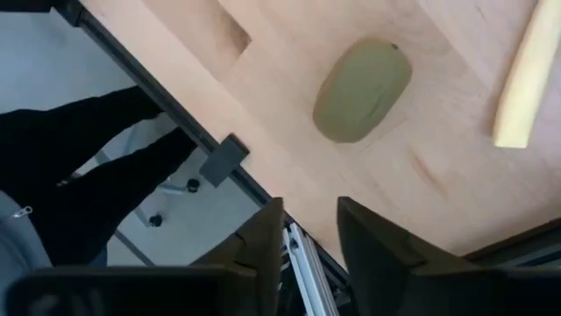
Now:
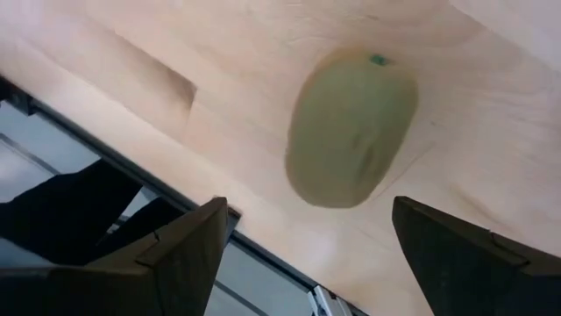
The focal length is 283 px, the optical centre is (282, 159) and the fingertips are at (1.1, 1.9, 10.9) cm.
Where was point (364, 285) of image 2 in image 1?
[330, 226]
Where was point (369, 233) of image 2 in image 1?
[345, 177]
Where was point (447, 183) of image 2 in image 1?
[410, 146]
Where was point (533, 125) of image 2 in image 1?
[467, 116]
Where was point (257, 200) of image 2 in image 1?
[269, 141]
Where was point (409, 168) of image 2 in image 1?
[389, 132]
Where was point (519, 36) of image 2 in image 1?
[469, 58]
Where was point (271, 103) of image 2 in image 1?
[306, 66]
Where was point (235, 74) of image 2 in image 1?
[286, 37]
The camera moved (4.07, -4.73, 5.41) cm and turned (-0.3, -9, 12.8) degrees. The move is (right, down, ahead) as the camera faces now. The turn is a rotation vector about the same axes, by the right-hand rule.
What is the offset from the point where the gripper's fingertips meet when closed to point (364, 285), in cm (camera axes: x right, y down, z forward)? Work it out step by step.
Same point in image 1: (330, 226)
Lens distortion: small
With the camera's turn undone = (330, 226) rotated by (0.3, 9, -12.8) degrees = (391, 209)
Disparity in y = 209 - 285 = -76 px
Pixels from centre = 209 - 159 = 50 px
Depth = (focal length * move down - pixels from centre * move ahead) / disparity = (283 * (-4.73) - 50 * 5.41) / (-76) = (-1338.59 - 270.5) / (-76) = -1609.09 / (-76) = 21.2 cm
Right of the camera: about 6.2 cm
Down from the camera: about 9.6 cm
Offset = (right, down, depth) - fingertips = (6.2, 9.6, 21.2) - (1.1, 1.9, 10.9) = (5.1, 7.7, 10.3) cm
Between the fingers? no
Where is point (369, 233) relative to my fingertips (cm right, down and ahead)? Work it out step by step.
Same point in image 1: (345, 177)
Lens distortion: small
With the camera's turn undone = (345, 177) rotated by (0.3, 9, -12.8) degrees = (396, 156)
Disparity in y = 156 - 233 = -77 px
Pixels from centre = 156 - 159 = -3 px
Depth = (focal length * move down - pixels from centre * move ahead) / disparity = (283 * (-4.73) - (-3) * 5.41) / (-77) = (-1338.59 - (-16.23)) / (-77) = -1322.36 / (-77) = 17.2 cm
Right of the camera = (x - centre x) * depth / focal length = (369 - 282) * 17.2 / 283 = 5.3 cm
Down from the camera = (y - centre y) * depth / focal length = (233 - 159) * 17.2 / 283 = 4.5 cm
Offset = (right, down, depth) - fingertips = (5.3, 4.5, 17.2) - (1.1, 1.9, 10.9) = (4.2, 2.6, 6.3) cm
Between the fingers? no
